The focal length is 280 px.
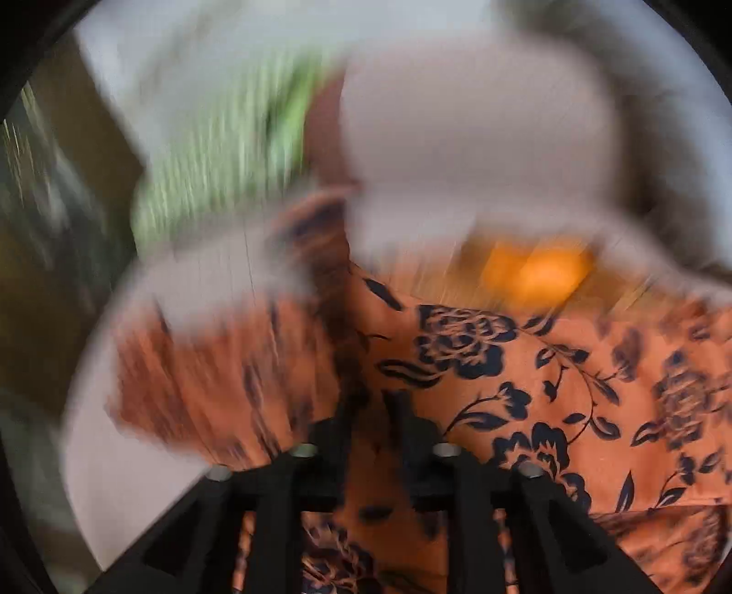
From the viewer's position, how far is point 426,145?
1.021 feet

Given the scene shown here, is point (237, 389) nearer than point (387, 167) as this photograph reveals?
Yes

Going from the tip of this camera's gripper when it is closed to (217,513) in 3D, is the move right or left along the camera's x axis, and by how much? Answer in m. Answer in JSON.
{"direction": "left", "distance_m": 0.038}

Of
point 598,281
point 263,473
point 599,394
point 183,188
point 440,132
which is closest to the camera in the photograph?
point 263,473

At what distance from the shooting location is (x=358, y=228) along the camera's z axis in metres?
0.35

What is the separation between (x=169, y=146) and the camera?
38.6 centimetres

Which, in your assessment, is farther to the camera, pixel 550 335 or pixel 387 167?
pixel 387 167

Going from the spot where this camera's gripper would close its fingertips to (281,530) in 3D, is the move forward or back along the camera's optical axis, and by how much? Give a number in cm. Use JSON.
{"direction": "back", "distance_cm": 8.3}

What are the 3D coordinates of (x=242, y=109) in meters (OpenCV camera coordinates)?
(-0.217, -0.358, 0.354)

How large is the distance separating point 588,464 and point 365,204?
0.39 meters

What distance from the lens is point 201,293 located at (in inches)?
13.20

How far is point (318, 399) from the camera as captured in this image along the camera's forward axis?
0.19 metres

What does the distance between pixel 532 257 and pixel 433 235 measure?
0.397ft

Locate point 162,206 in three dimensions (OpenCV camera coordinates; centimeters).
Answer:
(-40.2, -21.7, 41.2)

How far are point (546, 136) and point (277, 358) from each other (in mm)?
386

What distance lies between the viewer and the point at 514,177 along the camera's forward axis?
290 mm

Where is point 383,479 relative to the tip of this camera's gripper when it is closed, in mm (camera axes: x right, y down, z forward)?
(8, 60, 20)

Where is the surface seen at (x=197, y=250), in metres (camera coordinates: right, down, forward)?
(-0.298, -0.117, 0.419)

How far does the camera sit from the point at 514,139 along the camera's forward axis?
0.26m

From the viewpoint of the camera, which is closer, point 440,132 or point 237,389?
point 237,389

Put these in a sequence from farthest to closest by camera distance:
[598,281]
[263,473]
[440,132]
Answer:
[440,132] > [598,281] > [263,473]

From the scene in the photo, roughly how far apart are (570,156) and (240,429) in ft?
1.49

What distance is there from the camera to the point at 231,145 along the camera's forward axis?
0.36m

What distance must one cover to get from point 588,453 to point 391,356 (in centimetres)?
14.6

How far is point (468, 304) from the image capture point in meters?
0.21

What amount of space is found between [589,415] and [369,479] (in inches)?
5.66

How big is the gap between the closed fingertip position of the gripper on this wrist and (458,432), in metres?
0.06
